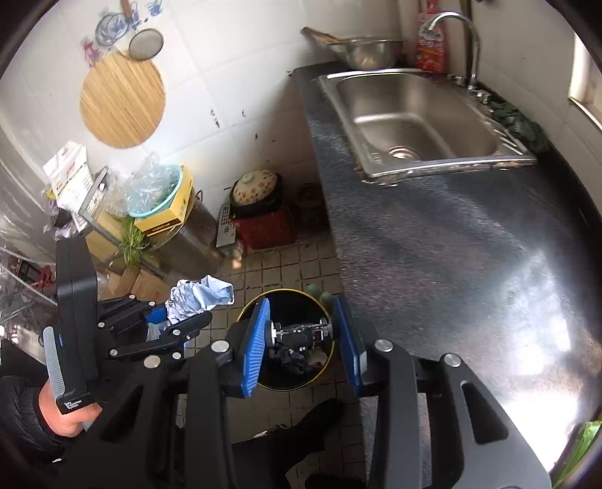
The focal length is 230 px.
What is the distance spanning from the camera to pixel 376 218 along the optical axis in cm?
28.3

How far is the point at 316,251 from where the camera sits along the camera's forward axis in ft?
3.854

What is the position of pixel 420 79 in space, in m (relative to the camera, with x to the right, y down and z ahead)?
(0.355, -0.503, 0.494)

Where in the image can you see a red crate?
[267, 225]

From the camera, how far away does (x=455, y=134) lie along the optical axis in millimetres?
466

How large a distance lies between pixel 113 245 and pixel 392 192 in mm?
1317

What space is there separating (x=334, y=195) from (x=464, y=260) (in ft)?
0.635

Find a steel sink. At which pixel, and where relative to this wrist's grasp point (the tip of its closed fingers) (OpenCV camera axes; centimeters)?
[414, 124], offset (35.7, -42.8, 47.8)

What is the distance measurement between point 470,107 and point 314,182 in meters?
0.895

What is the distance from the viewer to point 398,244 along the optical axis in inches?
10.15

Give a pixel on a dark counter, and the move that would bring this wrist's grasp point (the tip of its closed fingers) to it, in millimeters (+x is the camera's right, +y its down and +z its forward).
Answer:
[432, 245], offset (154, -38, 117)

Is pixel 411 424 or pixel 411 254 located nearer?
pixel 411 424

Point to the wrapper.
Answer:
(199,296)

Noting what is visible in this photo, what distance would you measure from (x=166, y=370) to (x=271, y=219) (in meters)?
0.993

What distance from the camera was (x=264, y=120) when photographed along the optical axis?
88.6 cm

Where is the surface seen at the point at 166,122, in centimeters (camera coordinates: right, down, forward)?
(-60.9, -55.2, 79.3)

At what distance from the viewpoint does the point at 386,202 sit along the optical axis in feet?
0.955

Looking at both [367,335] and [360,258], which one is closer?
[367,335]

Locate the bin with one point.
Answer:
(327, 361)

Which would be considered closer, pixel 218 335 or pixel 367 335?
pixel 367 335

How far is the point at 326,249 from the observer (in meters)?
1.165

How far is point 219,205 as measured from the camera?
1.296m
